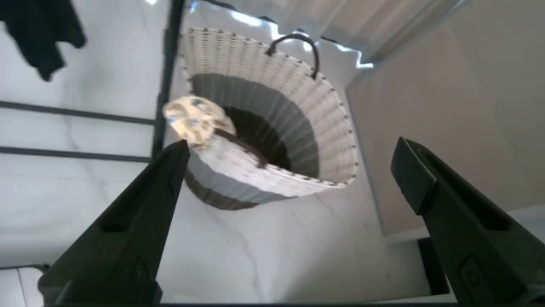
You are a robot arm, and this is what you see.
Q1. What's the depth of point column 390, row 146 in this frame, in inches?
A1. The camera is 48.0 in from point column 390, row 146.

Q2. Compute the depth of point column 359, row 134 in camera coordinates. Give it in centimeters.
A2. Roughly 138.3 cm.

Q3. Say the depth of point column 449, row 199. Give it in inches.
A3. It's roughly 5.3 in from the lens.

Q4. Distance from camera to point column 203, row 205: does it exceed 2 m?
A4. No.

